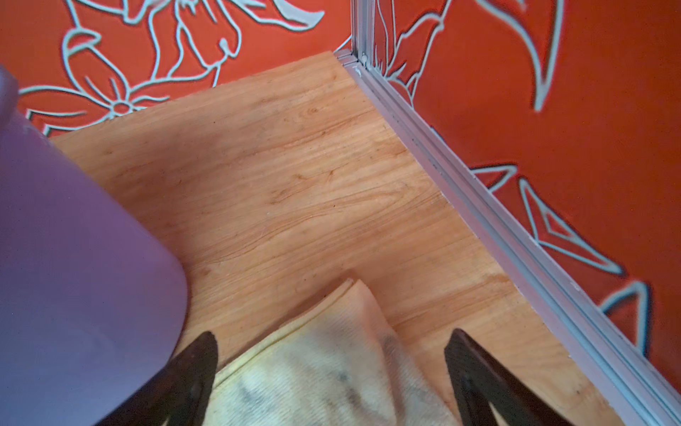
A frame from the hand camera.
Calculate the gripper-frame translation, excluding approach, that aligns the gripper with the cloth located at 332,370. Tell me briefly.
0.3 centimetres to the left and 9.8 centimetres down.
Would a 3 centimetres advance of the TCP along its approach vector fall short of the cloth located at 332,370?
yes
